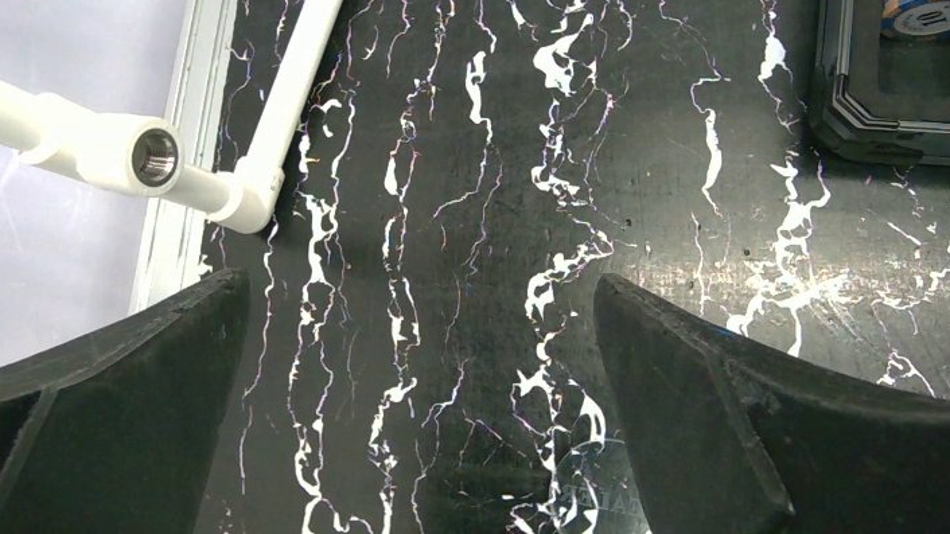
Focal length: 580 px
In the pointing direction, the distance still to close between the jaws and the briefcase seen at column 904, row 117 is 4.7 inches.
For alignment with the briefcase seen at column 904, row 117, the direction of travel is right.
